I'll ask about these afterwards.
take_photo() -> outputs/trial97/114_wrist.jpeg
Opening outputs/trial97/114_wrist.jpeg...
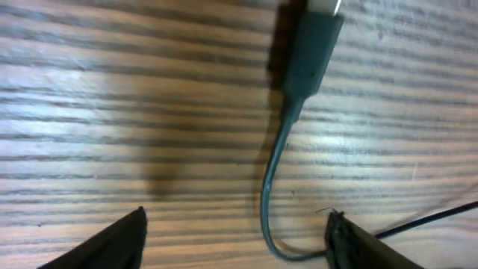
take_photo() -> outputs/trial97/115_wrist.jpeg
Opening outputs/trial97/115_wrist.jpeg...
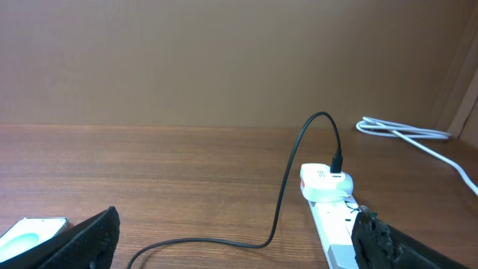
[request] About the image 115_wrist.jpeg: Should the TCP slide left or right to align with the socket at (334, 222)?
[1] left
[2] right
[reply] 2
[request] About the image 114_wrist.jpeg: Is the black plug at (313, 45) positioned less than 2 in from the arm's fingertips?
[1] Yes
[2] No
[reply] 2
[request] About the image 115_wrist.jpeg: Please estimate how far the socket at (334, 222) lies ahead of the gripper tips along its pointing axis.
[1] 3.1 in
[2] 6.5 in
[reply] 2
